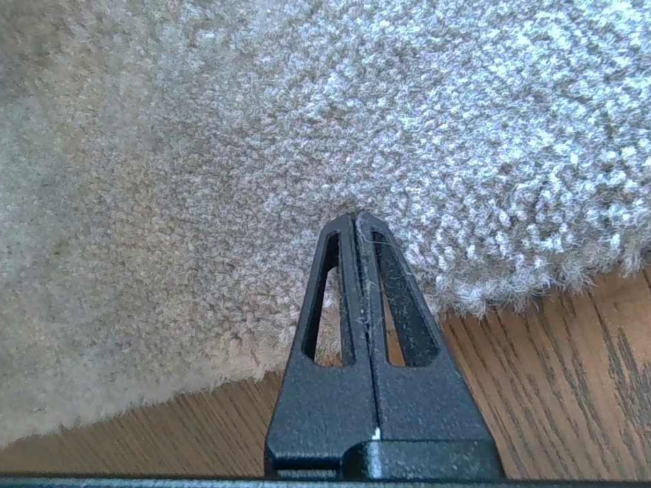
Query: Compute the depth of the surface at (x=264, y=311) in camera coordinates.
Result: The camera is 15 cm from the surface at (x=264, y=311).
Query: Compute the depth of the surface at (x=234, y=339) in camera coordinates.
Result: The camera is 16 cm from the surface at (x=234, y=339).
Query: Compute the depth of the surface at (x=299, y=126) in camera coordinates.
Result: The camera is 13 cm from the surface at (x=299, y=126).
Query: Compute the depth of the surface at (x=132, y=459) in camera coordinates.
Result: The camera is 20 cm from the surface at (x=132, y=459).
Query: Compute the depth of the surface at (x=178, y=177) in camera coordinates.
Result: The camera is 15 cm from the surface at (x=178, y=177).
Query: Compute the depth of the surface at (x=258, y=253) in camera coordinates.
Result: The camera is 15 cm from the surface at (x=258, y=253).
